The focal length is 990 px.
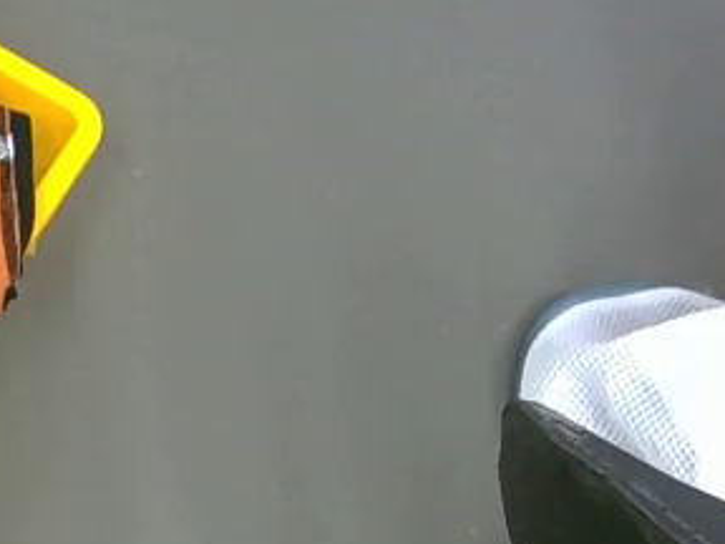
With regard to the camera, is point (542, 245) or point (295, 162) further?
point (542, 245)

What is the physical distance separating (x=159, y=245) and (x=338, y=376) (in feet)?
0.381

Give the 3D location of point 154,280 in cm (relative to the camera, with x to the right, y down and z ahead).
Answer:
(-10.7, 0.4, 49.8)

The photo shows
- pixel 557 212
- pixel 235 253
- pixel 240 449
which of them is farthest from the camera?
pixel 557 212

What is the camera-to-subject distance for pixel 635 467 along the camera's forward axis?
119 millimetres

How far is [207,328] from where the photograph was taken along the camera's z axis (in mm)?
500

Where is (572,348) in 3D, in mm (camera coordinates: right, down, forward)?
(106, 40, 531)

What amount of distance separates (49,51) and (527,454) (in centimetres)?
45.4

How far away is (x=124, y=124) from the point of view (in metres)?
0.525

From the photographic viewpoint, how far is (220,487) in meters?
0.472

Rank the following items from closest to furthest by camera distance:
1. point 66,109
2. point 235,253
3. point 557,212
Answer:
1. point 66,109
2. point 235,253
3. point 557,212

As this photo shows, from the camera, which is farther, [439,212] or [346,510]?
[439,212]

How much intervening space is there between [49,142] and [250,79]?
15.1cm

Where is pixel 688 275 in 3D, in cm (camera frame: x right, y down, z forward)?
(19.7, 0.3, 64.3)

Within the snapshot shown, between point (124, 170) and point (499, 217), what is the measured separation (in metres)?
0.225

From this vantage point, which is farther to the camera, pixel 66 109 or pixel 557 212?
pixel 557 212

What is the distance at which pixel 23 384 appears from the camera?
451mm

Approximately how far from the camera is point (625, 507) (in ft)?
0.351

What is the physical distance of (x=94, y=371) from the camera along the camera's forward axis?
18.40 inches

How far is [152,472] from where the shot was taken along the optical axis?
461 mm

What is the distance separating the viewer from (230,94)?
55.9 centimetres

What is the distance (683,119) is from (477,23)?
0.508 feet

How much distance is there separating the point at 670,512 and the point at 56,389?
39.6 centimetres
